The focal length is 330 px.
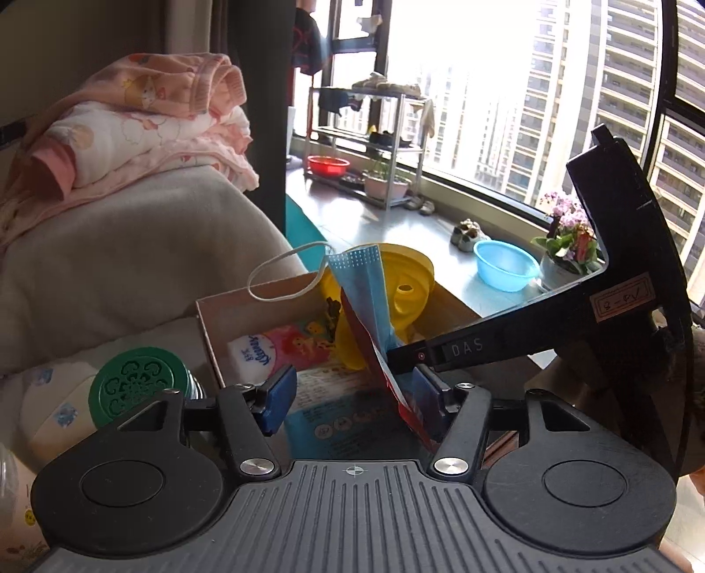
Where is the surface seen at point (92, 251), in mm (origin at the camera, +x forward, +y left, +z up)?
(210, 218, 34)

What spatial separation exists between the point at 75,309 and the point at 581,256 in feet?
5.426

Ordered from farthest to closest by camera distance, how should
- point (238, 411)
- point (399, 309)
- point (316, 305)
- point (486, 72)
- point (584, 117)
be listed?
point (486, 72) → point (584, 117) → point (316, 305) → point (399, 309) → point (238, 411)

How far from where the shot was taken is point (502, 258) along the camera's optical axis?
5.018ft

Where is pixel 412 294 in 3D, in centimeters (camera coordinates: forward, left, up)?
(24.5, -4.4, -0.2)

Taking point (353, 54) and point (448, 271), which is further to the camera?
point (353, 54)

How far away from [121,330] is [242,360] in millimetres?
144

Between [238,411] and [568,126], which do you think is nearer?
[238,411]

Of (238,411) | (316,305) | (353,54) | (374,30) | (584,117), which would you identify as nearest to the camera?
(238,411)

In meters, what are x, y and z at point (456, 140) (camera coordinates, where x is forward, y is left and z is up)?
(1.949, -0.684, 1.005)

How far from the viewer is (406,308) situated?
24.4 cm

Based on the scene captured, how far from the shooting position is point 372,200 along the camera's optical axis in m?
2.102

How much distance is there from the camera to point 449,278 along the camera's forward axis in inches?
56.86

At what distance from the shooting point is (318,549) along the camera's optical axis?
40 mm

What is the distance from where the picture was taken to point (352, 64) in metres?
2.292

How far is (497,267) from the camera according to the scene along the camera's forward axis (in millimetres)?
1378

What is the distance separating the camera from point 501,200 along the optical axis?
1.773 m

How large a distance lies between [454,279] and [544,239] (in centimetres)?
51.7

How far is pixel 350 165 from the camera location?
2520mm

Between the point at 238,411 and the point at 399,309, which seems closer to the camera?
the point at 238,411

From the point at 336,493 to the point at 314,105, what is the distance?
2.628 m

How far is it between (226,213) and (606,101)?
6.698ft

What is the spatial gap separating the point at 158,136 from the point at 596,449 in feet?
1.201
